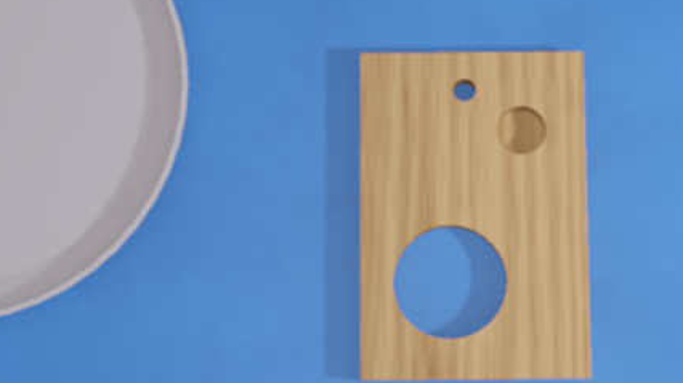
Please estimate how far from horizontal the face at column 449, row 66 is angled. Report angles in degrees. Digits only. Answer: 0
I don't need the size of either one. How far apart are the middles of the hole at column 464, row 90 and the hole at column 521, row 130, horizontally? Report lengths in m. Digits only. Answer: 0.025
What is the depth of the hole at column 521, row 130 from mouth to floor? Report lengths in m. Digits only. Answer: 0.008
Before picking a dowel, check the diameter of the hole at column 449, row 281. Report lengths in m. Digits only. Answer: 0.041
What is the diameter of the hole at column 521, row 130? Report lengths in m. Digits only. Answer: 0.018
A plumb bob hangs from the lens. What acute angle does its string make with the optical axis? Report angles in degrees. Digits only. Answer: 9
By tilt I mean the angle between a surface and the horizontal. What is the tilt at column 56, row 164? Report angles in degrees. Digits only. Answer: 0
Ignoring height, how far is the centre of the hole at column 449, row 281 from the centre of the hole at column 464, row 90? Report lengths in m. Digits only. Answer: 0.070
